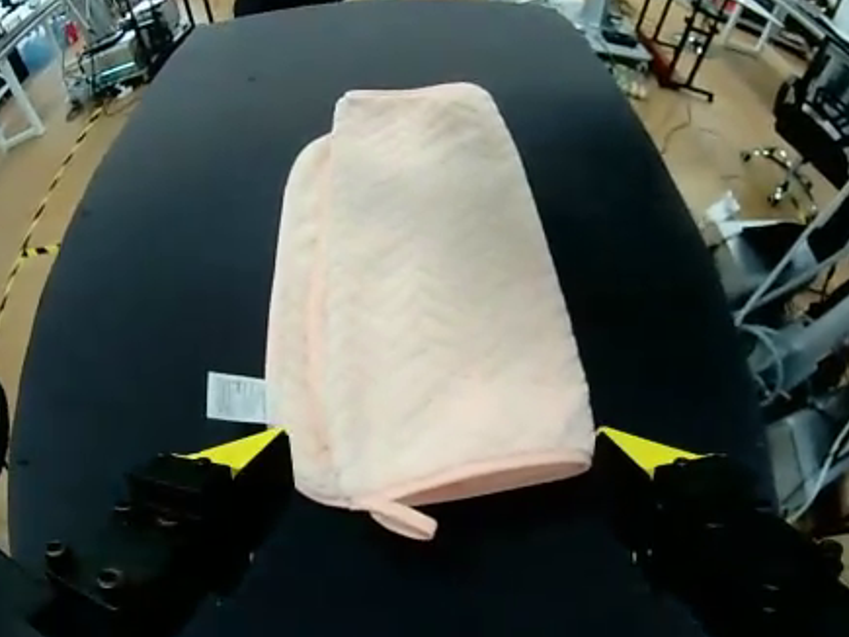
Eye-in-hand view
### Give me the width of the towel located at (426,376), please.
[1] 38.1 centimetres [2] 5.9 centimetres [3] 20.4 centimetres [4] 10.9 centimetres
[3] 20.4 centimetres

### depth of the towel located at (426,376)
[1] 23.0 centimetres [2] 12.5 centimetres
[1] 23.0 centimetres

